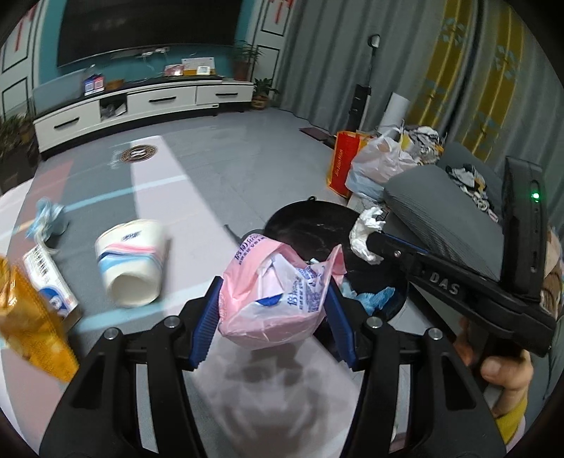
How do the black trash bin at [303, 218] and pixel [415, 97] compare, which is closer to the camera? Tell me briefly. The black trash bin at [303, 218], I think.
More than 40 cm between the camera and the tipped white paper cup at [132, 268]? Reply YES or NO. NO.
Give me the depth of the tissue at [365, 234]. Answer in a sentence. Its depth is about 18.6 cm.
